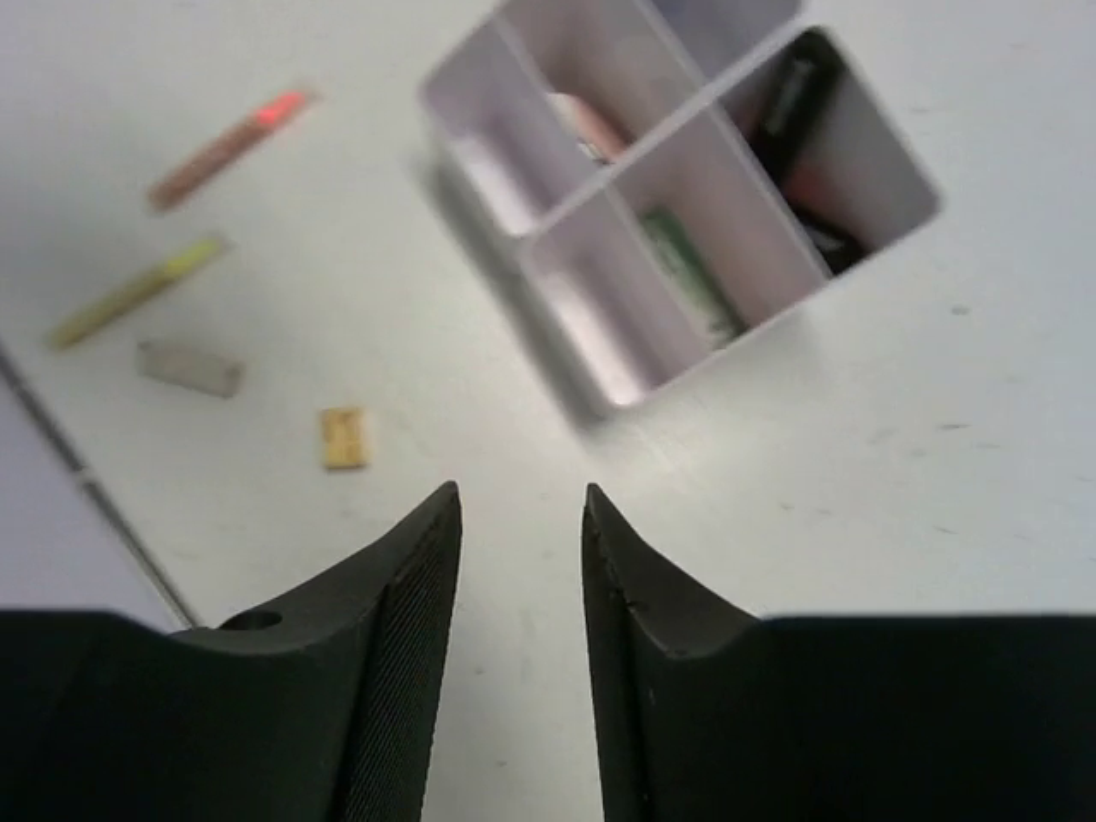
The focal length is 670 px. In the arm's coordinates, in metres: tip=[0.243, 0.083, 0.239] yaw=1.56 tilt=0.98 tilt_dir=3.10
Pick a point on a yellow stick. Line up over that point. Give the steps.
Yellow stick: pixel (208, 249)
Spot straight below the gripper: (517, 487)
Gap right in the image ≈ -0.179 m
Gap up in the image ≈ 0.134 m
Image right, in the arm's axes = (cos(yaw), sin(yaw)) = (cos(1.56), sin(1.56)) = (0.011, 1.000)
Image up, in the arm's axes = (-sin(yaw), cos(yaw)) = (-1.000, 0.011)
Move = gap right × image right + gap up × image up = -0.179 × (0.011, 1.000) + 0.134 × (-1.000, 0.011) = (-0.136, -0.178) m
New position = tip + move = (0.243, 0.083) + (-0.136, -0.178) = (0.107, -0.095) m
Length of the move = √((-0.136)² + (-0.178)²) = 0.224 m
Lined up before moving (within 0.02 m)? 0.224 ≥ 0.02, so no
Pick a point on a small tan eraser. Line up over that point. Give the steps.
Small tan eraser: pixel (345, 428)
Spot straight below the gripper: (517, 487)
Gap right in the image ≈ -0.096 m
Gap up in the image ≈ 0.032 m
Image right, in the arm's axes = (cos(yaw), sin(yaw)) = (cos(1.56), sin(1.56)) = (0.011, 1.000)
Image up, in the arm's axes = (-sin(yaw), cos(yaw)) = (-1.000, 0.011)
Move = gap right × image right + gap up × image up = -0.096 × (0.011, 1.000) + 0.032 × (-1.000, 0.011) = (-0.033, -0.096) m
New position = tip + move = (0.243, 0.083) + (-0.033, -0.096) = (0.210, -0.013) m
Length of the move = √((-0.033)² + (-0.096)²) = 0.102 m
Lined up before moving (within 0.02 m)? 0.102 ≥ 0.02, so no
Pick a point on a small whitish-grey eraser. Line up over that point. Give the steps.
Small whitish-grey eraser: pixel (165, 360)
Spot straight below the gripper: (517, 487)
Gap right in the image ≈ -0.197 m
Gap up in the image ≈ 0.069 m
Image right, in the arm's axes = (cos(yaw), sin(yaw)) = (cos(1.56), sin(1.56)) = (0.011, 1.000)
Image up, in the arm's axes = (-sin(yaw), cos(yaw)) = (-1.000, 0.011)
Move = gap right × image right + gap up × image up = -0.197 × (0.011, 1.000) + 0.069 × (-1.000, 0.011) = (-0.071, -0.196) m
New position = tip + move = (0.243, 0.083) + (-0.071, -0.196) = (0.172, -0.113) m
Length of the move = √((-0.071)² + (-0.196)²) = 0.208 m
Lined up before moving (within 0.02 m)? 0.208 ≥ 0.02, so no
